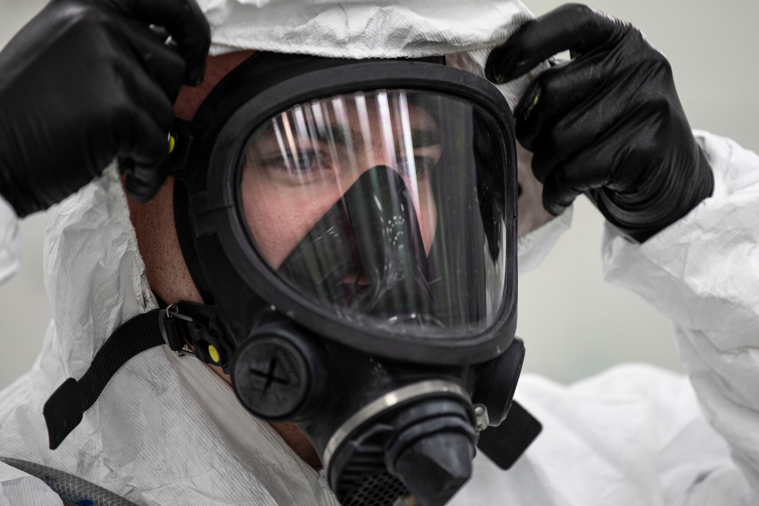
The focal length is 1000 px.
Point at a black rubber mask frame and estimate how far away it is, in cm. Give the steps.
Location: (230, 235)
Endpoints: (178, 141), (515, 283)
Size in pixels = sqrt((515 - 178)^2 + (283 - 141)^2) = 366 px
Real size ≈ 19.1 cm
Distance from the camera = focal length * real size / size in pixels = 1000 * 19.1 / 366 = 52.2 cm
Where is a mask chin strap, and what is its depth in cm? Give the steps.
Location: (127, 347)
Endpoints: (44, 414), (214, 309)
Size in pixels = sqrt((214 - 44)^2 + (414 - 309)^2) = 200 px
Real size ≈ 11.7 cm
Distance from the camera = focal length * real size / size in pixels = 1000 * 11.7 / 200 = 58.5 cm
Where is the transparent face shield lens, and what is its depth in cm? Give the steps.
Location: (383, 208)
Endpoints: (249, 142), (504, 267)
Size in pixels = sqrt((504 - 249)^2 + (267 - 142)^2) = 284 px
Real size ≈ 14.8 cm
Distance from the camera = focal length * real size / size in pixels = 1000 * 14.8 / 284 = 52.1 cm
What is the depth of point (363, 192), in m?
0.51
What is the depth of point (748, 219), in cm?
67.5
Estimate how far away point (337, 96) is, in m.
0.52
